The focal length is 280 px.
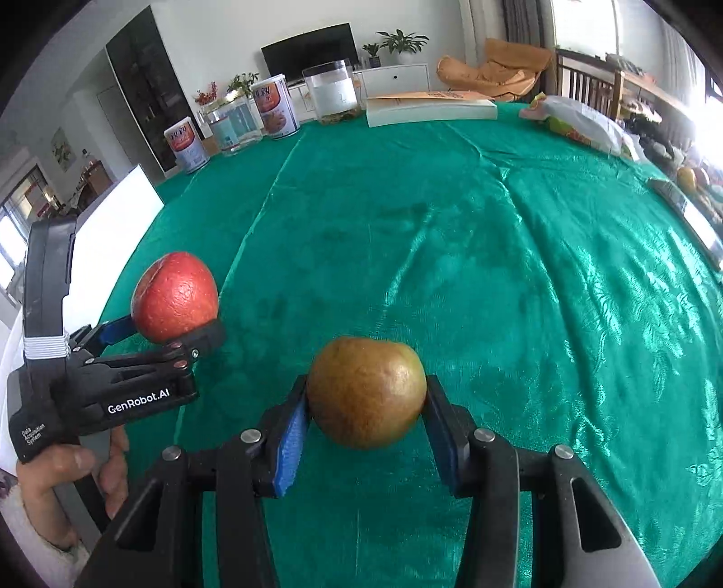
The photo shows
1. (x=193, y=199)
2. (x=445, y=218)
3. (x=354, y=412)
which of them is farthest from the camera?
(x=193, y=199)

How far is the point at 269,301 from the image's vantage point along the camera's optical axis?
0.604 ft

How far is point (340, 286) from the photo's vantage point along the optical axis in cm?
17.8

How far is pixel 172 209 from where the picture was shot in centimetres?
35.5

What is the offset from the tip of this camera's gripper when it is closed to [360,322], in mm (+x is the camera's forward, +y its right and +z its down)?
(31, -4, -30)

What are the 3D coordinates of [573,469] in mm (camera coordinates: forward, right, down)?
(54, 61, 46)

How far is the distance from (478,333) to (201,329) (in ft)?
0.531

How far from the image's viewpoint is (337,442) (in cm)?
9.6

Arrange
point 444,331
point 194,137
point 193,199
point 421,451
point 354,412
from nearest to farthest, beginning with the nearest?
point 354,412, point 421,451, point 444,331, point 193,199, point 194,137

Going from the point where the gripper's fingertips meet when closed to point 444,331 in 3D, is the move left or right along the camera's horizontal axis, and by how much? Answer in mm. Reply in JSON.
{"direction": "right", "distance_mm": 41}

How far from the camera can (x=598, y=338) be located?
120mm

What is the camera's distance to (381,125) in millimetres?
356

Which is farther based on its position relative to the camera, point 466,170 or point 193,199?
point 193,199

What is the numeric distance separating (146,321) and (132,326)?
0.063 metres

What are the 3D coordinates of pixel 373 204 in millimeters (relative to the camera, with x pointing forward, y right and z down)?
(226, 7, -91)

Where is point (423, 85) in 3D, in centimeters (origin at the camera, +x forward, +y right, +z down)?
(191.5, 53.5, -209.2)

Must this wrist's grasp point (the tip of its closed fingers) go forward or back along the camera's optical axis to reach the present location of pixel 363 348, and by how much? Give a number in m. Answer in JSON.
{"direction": "back", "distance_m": 0.028}

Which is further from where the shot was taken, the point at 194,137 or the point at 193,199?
the point at 194,137

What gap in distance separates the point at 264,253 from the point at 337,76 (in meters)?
0.366

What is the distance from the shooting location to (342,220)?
221 millimetres

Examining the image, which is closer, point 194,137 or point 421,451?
point 421,451

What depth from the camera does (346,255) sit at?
19.5 centimetres

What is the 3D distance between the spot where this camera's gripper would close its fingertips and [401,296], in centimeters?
6.1

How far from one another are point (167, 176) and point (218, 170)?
3.286 meters

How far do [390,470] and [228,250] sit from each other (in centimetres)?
22.5

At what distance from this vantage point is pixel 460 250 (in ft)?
0.582

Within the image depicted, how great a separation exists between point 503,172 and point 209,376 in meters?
0.307
